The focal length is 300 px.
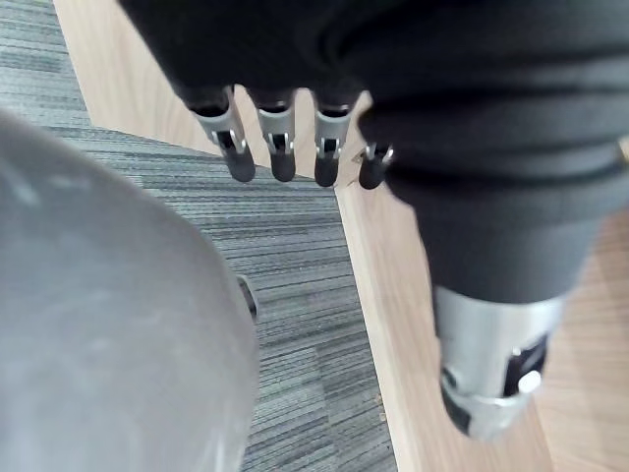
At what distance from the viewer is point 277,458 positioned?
1.495ft

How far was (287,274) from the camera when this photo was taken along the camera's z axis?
0.540m

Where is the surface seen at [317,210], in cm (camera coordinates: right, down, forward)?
(-0.9, -6.7, 60.6)

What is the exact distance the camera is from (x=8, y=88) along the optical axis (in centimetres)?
42.3

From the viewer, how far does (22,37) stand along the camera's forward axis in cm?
44.8

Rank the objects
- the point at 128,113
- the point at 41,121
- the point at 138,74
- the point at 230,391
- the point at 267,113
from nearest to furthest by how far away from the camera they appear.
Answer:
the point at 230,391
the point at 267,113
the point at 138,74
the point at 128,113
the point at 41,121

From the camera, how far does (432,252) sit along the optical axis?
0.169 feet

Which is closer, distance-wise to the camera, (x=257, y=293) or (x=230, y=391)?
(x=230, y=391)

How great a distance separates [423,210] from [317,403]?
534 mm

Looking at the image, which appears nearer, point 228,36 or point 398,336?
point 228,36

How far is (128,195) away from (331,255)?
0.542m

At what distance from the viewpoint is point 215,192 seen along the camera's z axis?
0.520 meters

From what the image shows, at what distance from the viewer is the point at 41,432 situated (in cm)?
3.7

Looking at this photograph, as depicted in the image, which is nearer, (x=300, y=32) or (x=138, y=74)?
(x=300, y=32)

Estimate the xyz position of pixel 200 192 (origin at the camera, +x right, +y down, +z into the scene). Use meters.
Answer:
(-0.207, -0.088, 0.508)

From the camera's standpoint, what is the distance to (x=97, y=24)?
0.268 metres

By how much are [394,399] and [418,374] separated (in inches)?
2.55

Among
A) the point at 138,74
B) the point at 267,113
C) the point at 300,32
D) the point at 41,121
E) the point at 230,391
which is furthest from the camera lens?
the point at 41,121

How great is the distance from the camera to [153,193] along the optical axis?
475mm

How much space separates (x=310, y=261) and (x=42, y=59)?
0.531 m

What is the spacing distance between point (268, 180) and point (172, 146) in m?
0.171

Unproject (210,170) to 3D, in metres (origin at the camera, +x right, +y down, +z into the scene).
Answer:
(-0.197, -0.129, 0.526)

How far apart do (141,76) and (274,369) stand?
43.8cm
